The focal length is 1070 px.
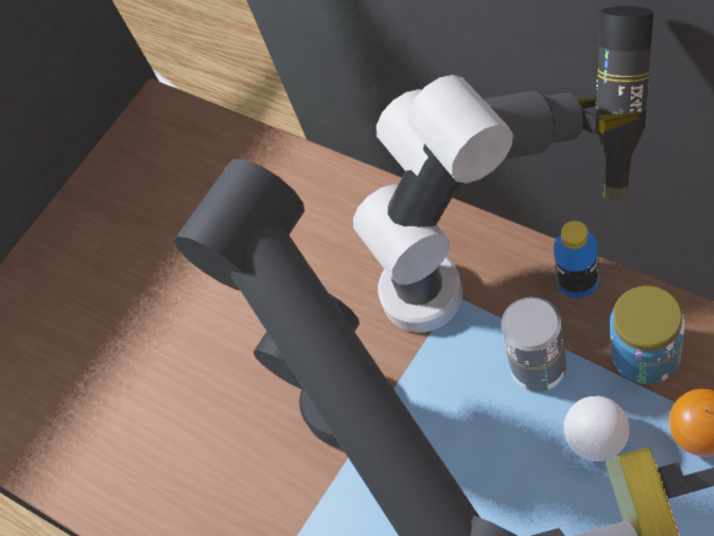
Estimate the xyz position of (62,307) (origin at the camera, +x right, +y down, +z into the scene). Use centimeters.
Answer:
(-39.4, 5.3, 145.6)

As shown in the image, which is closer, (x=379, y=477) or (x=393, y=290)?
(x=379, y=477)

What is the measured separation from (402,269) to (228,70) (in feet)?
5.952

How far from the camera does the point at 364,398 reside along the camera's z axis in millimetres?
841

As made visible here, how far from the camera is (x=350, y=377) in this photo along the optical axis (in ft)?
2.783

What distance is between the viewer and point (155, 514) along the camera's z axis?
1.280m

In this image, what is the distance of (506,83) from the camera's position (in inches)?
61.82

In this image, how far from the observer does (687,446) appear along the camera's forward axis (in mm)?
1135

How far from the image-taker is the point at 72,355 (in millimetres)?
1415

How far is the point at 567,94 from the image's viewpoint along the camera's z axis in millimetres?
1226

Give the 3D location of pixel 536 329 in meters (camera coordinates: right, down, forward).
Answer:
(0.195, 0.067, 1.153)

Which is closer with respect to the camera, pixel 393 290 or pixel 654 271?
pixel 393 290

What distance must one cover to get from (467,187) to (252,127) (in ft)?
1.704

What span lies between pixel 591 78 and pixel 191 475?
0.743m

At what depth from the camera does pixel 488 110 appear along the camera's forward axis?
109.6 cm

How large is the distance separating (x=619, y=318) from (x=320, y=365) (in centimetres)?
44.0
